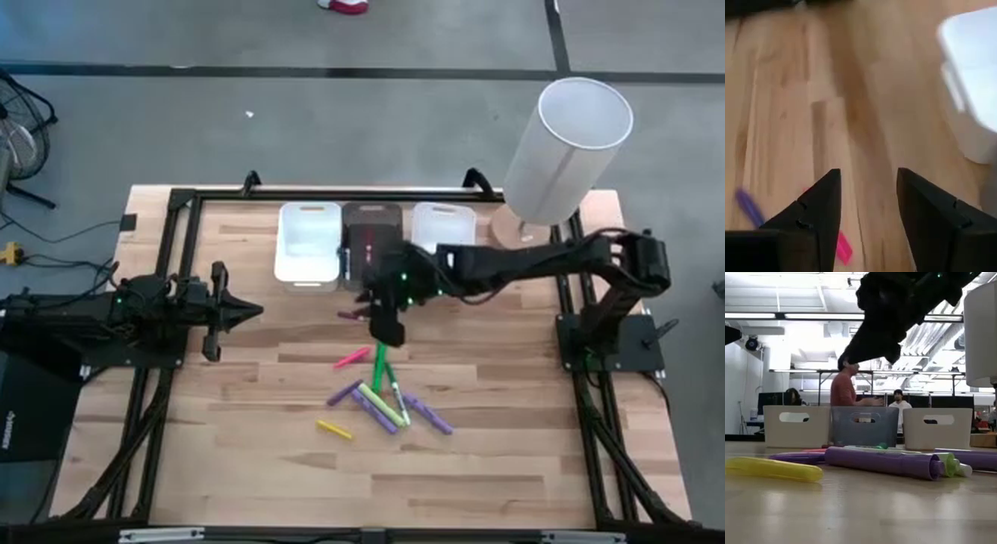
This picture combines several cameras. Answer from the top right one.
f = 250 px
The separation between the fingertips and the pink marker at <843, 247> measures 16 cm.
